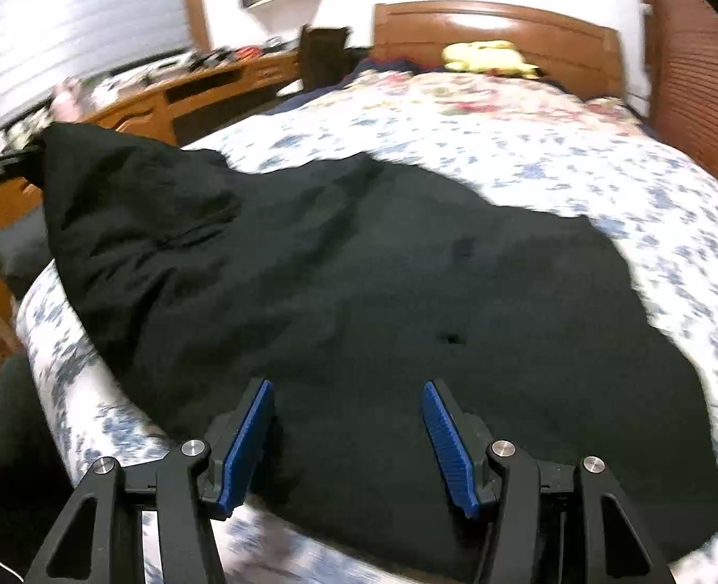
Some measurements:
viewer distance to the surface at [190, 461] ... 6.5 cm.
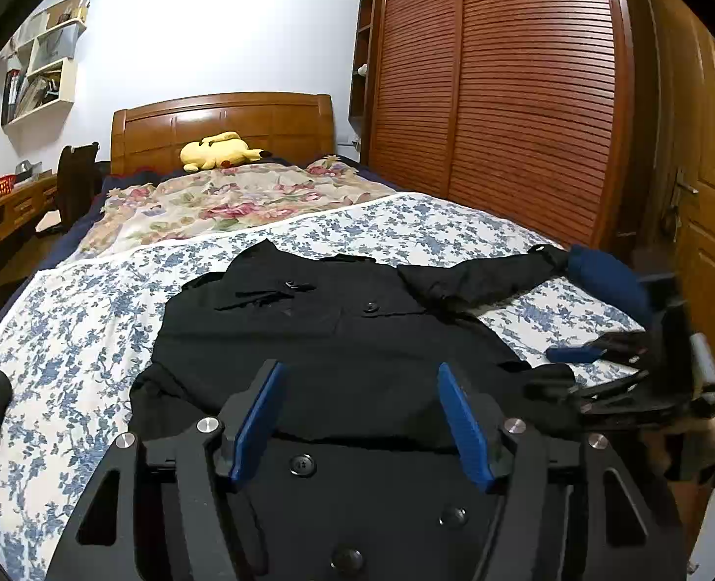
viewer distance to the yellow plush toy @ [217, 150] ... 132.4 cm.
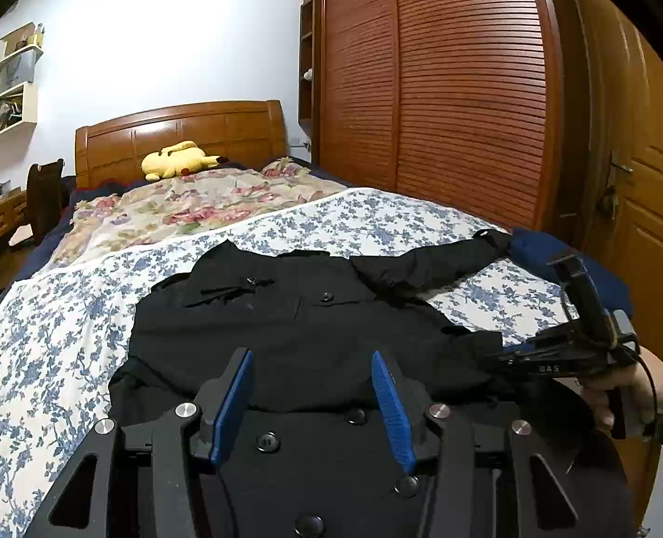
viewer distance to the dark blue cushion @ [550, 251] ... 50.7 cm.
